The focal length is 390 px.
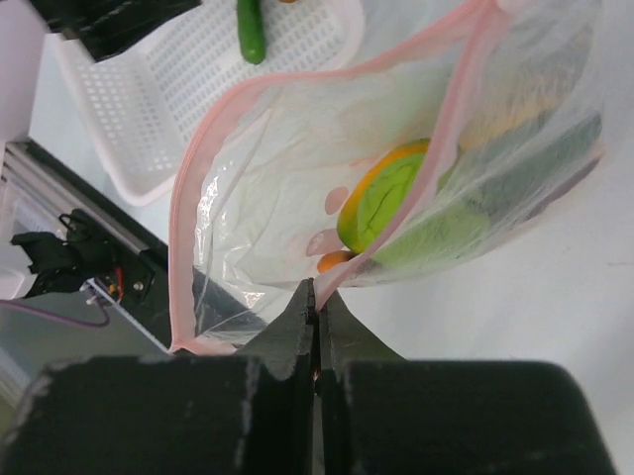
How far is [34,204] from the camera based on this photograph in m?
0.71

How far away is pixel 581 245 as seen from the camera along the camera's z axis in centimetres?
37.1

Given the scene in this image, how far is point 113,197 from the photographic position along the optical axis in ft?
2.07

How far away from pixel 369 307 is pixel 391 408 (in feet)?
1.48

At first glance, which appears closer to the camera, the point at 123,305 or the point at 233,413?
the point at 233,413

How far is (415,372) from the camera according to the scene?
3.4 centimetres

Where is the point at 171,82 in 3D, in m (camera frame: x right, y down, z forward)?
(-0.202, -0.208, 0.528)

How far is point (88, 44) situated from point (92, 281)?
50.7cm

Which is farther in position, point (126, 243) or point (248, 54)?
point (126, 243)

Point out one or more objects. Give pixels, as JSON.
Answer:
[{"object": "lime-green ball", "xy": [390, 203]}, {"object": "zipper", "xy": [176, 276]}]

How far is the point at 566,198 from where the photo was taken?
0.37 meters

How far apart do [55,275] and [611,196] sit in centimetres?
66.9

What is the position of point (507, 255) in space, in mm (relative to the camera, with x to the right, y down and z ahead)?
(194, 21, 400)

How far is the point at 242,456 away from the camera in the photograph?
0.105 feet

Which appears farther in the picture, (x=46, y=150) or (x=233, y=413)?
(x=46, y=150)

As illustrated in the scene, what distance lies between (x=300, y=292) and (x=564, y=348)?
1.256ft

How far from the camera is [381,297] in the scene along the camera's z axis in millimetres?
465

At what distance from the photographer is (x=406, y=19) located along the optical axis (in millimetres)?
399
